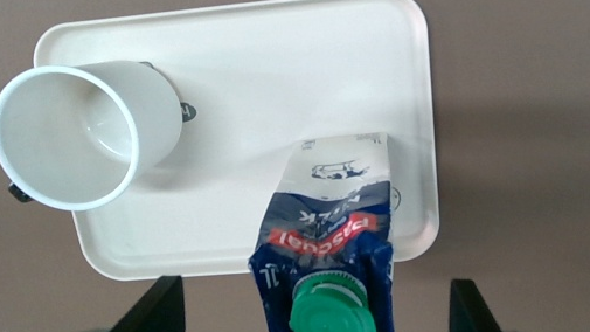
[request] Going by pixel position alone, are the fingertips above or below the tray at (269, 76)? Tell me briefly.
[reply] In the shot, the fingertips are below the tray at (269, 76).
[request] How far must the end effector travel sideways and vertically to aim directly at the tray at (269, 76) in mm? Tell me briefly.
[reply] You'd go 52 mm to the left and 75 mm up.
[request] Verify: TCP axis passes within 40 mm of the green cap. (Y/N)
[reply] Y
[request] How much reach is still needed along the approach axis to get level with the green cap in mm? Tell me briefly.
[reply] 10 mm forward.
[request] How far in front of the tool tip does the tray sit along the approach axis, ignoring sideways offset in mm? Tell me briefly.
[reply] Still 205 mm.
